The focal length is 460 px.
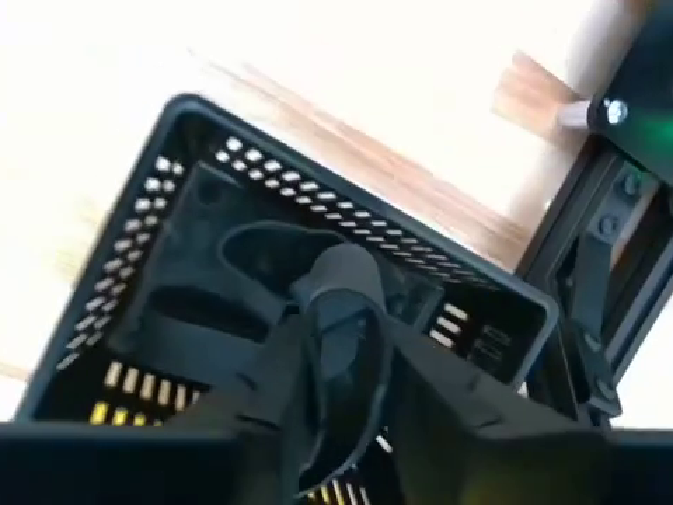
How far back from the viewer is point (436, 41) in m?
0.197

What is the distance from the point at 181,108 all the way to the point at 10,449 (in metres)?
0.103

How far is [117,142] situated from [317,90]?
0.266 ft

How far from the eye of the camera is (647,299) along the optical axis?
0.241 m

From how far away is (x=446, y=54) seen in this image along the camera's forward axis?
0.656 ft

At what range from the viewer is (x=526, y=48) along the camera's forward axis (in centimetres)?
21.2

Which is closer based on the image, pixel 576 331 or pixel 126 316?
pixel 126 316

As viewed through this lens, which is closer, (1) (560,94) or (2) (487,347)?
(2) (487,347)

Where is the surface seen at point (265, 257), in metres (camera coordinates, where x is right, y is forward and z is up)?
(-0.029, 0.185, -0.002)

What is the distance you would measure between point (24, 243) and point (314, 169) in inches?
4.54

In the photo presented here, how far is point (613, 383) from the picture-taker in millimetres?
185

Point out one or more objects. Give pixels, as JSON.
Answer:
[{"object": "basket", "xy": [131, 239]}, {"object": "black band", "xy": [340, 302]}]

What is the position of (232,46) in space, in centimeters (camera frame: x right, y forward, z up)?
(-4.0, 17.1, 7.9)

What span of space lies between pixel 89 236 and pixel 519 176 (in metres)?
0.193

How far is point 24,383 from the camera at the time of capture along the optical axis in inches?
6.73

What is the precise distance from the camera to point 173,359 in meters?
0.176

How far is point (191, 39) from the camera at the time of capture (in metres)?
0.166

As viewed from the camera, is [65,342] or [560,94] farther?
[560,94]
